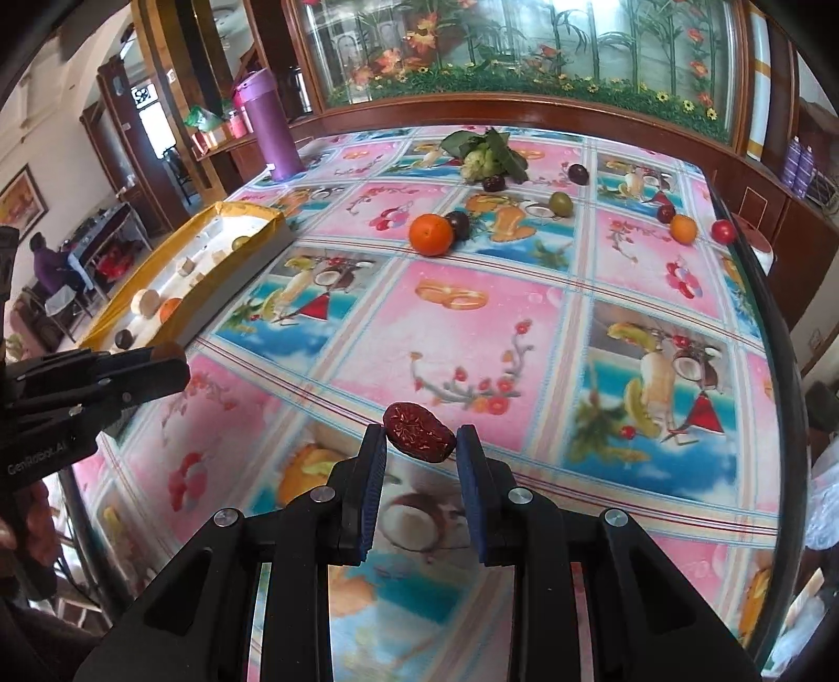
If you stuck a marker halfway between the wrinkled red date and the green fruit at [560, 202], which side of the marker would the wrinkled red date be on, left or right?
left
In a photo editor, should I drag the green fruit at [560, 202] right or left to bring it horizontally closer to the wrinkled red date?
left
